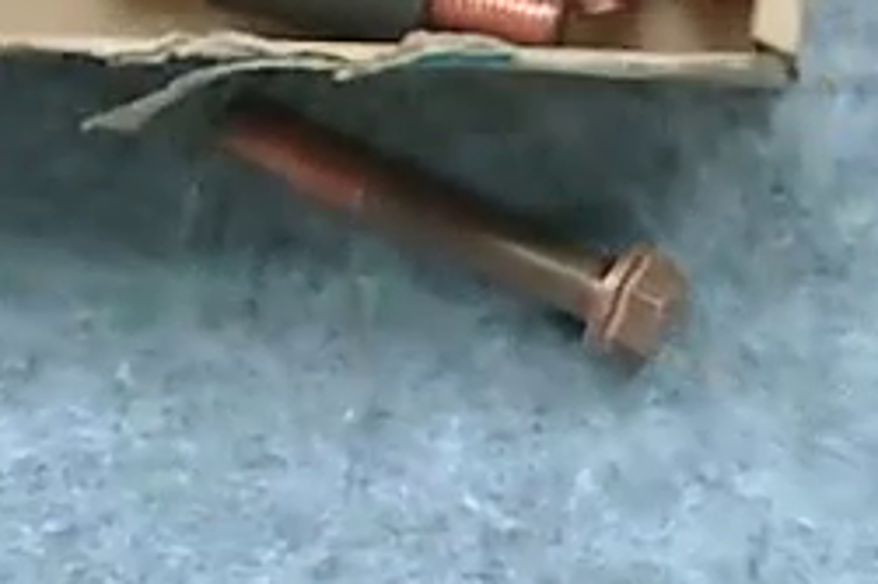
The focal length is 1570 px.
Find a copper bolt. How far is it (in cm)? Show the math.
Location: (627, 295)
Endpoints: (236, 155), (679, 318)
Size in pixels = √((679 − 236)² + (318 − 155)²) = 472 px
Physical size ≈ 7.3 cm
Depth = focal length × physical size / size in pixels = 1570 × 7.3 / 472 = 24.3 cm
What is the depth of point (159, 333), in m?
0.255
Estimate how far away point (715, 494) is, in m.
0.247
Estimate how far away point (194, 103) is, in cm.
24.8
